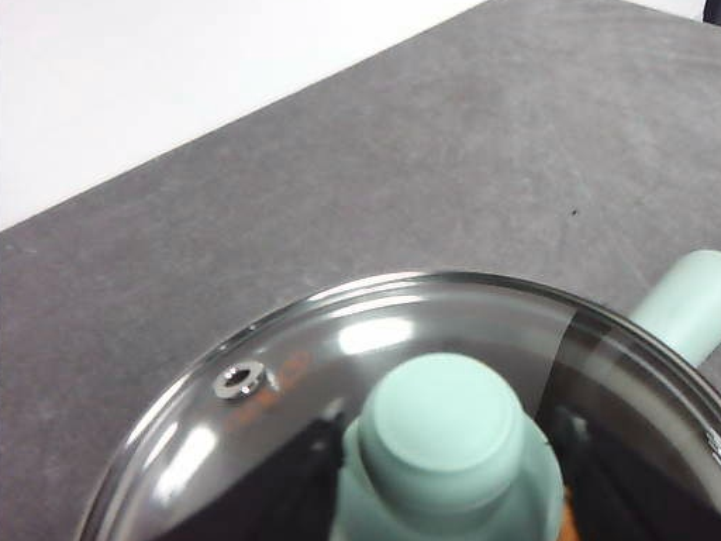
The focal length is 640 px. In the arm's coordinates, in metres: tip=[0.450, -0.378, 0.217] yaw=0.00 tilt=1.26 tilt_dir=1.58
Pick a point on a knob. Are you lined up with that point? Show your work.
Knob: at (445, 476)
Where the gripper would land if lowered straight down: (457, 427)
Offset right in the picture ≈ -0.002 m
Offset up in the picture ≈ -0.015 m
Picture right, in the arm's axes = (cos(yaw), sin(yaw)) = (cos(0.00), sin(0.00)) = (1.000, 0.000)
Picture up, in the arm's axes = (-sin(yaw), cos(yaw)) = (0.000, 1.000)
Move = offset right · picture right + offset up · picture up = -0.002 · (1.000, 0.000) + (-0.015) · (0.000, 1.000) = (-0.002, -0.015) m
New position = tip + move = (0.450, -0.378) + (-0.002, -0.015) = (0.448, -0.393) m
Length of the move = √((-0.002)² + (-0.015)²) = 0.015 m
Lined up (within 0.02 m)? 0.015 < 0.02, so yes
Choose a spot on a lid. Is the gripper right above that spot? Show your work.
Lid: at (273, 400)
Where the gripper would land if lowered straight down: (457, 427)
Offset right in the picture ≈ -0.052 m
Offset up in the picture ≈ 0.038 m
Picture right, in the arm's axes = (cos(yaw), sin(yaw)) = (cos(0.00), sin(0.00)) = (1.000, 0.000)
Picture up, in the arm's axes = (-sin(yaw), cos(yaw)) = (0.000, 1.000)
Move = offset right · picture right + offset up · picture up = -0.052 · (1.000, 0.000) + 0.038 · (0.000, 1.000) = (-0.052, 0.038) m
New position = tip + move = (0.450, -0.378) + (-0.052, 0.038) = (0.398, -0.340) m
Length of the move = √((-0.052)² + 0.038²) = 0.064 m
Lined up (within 0.02 m)? 0.064 ≥ 0.02, so no
